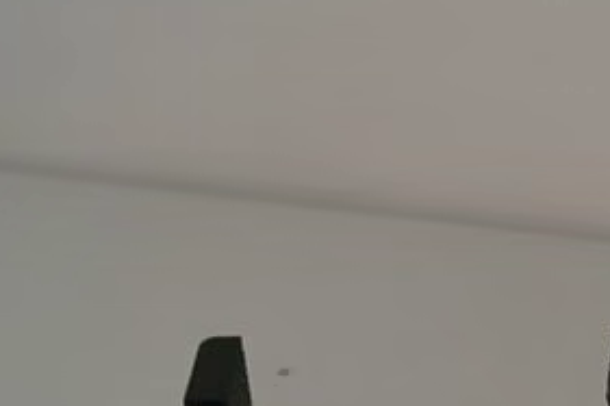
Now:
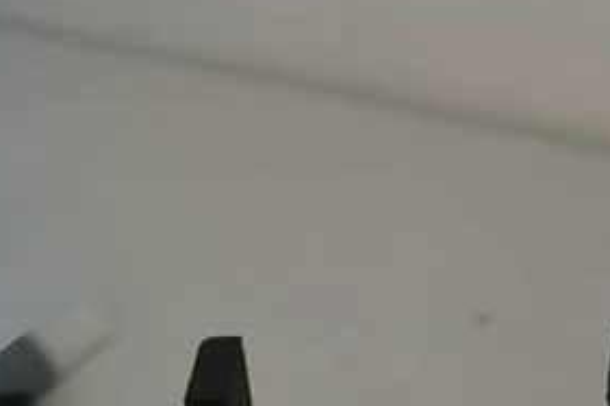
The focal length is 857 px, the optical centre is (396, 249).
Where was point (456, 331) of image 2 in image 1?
[321, 343]
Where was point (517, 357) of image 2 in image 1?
[383, 363]
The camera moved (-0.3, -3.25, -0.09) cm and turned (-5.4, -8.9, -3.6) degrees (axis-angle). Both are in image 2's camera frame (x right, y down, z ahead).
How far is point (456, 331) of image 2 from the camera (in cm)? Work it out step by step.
Same point in image 1: (321, 343)
Lens distortion: small
Corrected for the turn = (321, 343) rotated by (5.4, 8.9, 3.6) degrees = (451, 261)
Parallax in y = 261 − 331 = -70 px
Pixels from centre = 261 − 249 = 12 px
Depth = (focal length × move down − pixels from centre × move ahead) ÷ parallax = (857 × (-3.25) − 12 × (-0.09)) ÷ (-70) = (-2785.25 − (-1.08)) ÷ (-70) = -2784.17 ÷ (-70) = 39.8 cm
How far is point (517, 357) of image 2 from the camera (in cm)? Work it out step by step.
Same point in image 1: (383, 363)
Lens distortion: small
Corrected for the turn = (383, 363) rotated by (5.4, 8.9, 3.6) degrees = (512, 285)
Parallax in y = 285 − 357 = -72 px
Pixels from centre = 285 − 249 = 36 px
Depth = (focal length × move down − pixels from centre × move ahead) ÷ parallax = (857 × (-3.25) − 36 × (-0.09)) ÷ (-72) = (-2785.25 − (-3.24)) ÷ (-72) = -2782.01 ÷ (-72) = 38.6 cm
